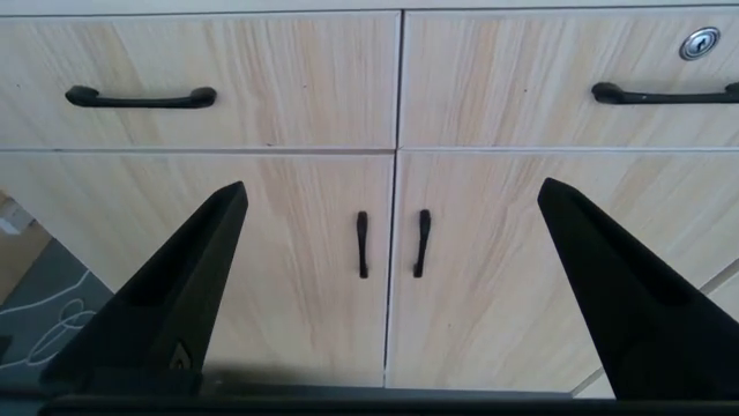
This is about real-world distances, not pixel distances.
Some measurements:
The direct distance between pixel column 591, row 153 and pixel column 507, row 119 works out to twelve centimetres.
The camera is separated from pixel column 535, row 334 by seventy-nine centimetres.
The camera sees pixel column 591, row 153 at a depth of forty-three centimetres.
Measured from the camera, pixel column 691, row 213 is fifty centimetres away.
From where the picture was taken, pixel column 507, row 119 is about thirty-nine centimetres away.
